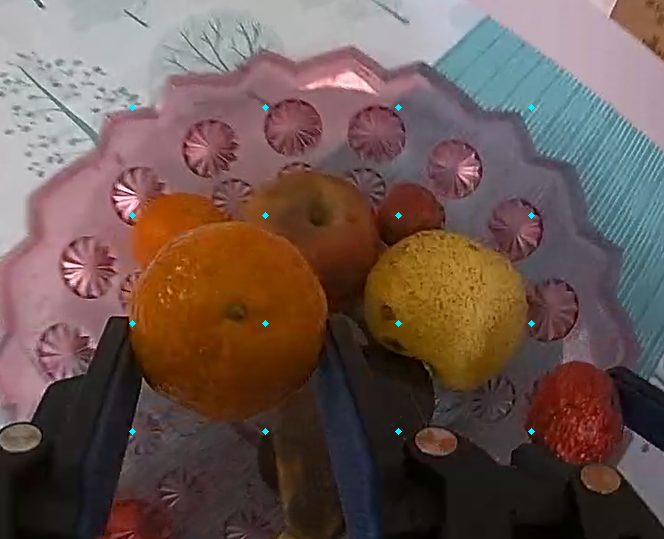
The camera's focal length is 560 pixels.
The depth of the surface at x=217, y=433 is 26 cm.
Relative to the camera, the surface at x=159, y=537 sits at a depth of 21 cm.
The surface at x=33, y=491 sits 7 cm from the camera.
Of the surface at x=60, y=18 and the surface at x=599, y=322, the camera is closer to the surface at x=599, y=322.
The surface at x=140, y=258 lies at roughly 24 cm from the camera.
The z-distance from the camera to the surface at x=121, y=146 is 25 cm.
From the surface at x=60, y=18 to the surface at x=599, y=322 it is 41 cm.
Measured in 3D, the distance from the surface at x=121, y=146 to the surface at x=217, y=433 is 15 cm.
